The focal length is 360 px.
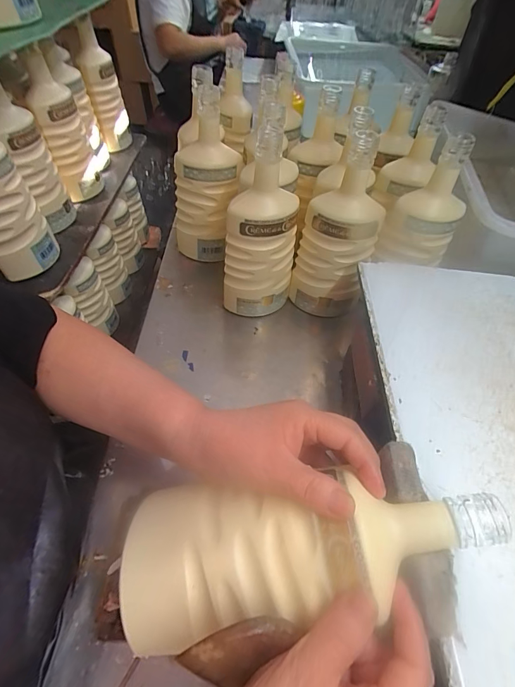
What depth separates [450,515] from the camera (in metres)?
0.23

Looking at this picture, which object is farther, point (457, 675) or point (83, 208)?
point (83, 208)

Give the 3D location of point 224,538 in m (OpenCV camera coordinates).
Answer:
(-0.022, 0.129, 0.239)

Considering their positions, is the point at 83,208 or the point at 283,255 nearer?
the point at 283,255

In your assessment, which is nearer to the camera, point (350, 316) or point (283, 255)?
point (283, 255)

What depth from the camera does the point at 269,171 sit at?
42.5cm

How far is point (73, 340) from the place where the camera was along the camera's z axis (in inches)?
12.83

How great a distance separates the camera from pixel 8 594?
22.1 centimetres

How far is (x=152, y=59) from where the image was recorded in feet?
4.07

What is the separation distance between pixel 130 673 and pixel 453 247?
632mm

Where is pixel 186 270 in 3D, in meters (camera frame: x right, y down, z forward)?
(-0.123, -0.127, 0.627)

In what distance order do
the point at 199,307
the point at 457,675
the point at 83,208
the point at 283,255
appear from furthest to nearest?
the point at 83,208 > the point at 199,307 > the point at 283,255 > the point at 457,675

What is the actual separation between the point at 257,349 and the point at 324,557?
33.4 cm

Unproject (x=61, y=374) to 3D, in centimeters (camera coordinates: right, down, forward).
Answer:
(-17.3, 2.8, 31.8)

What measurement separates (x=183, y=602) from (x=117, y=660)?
144 mm

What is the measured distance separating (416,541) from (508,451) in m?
0.15

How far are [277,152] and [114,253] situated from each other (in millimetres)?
560

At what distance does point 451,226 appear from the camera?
1.614 ft

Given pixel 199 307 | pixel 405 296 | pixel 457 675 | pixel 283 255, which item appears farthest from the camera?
pixel 199 307

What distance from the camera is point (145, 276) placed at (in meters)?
0.95

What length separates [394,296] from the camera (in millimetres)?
440

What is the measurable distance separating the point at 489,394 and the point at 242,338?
1.046ft

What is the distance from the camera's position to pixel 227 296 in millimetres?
542
